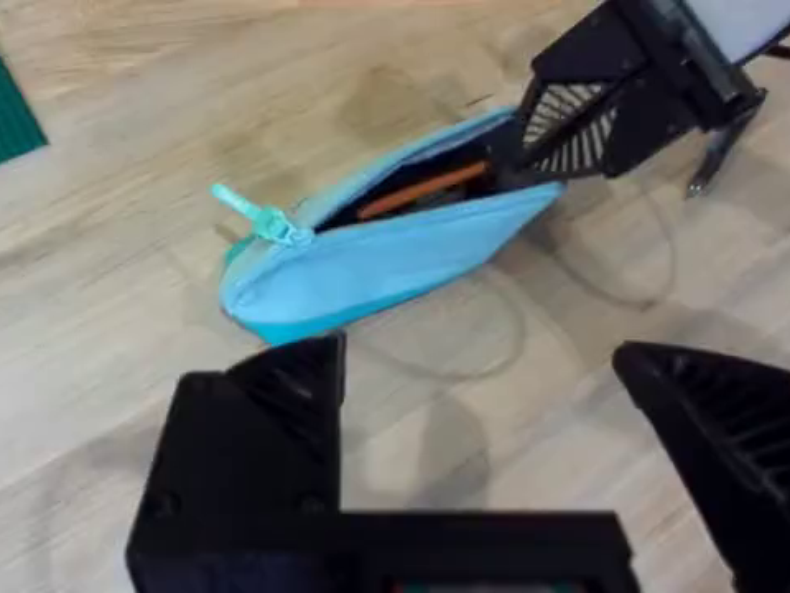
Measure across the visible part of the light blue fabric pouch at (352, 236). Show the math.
Real size ≈ 21.2 cm
Endpoints: (226, 271), (555, 182)
Apparent size = √((555 - 226)² + (271 - 182)²) = 341 px
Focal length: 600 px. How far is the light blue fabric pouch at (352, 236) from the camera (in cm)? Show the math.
Distance = focal length · real size / apparent size = 600 · 21.2 / 341 = 37.3 cm
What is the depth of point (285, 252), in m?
0.33
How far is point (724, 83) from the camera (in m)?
0.30
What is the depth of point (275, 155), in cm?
44.4
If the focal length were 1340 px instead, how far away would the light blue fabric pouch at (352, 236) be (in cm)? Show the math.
Distance = focal length · real size / apparent size = 1340 · 21.2 / 341 = 83.3 cm
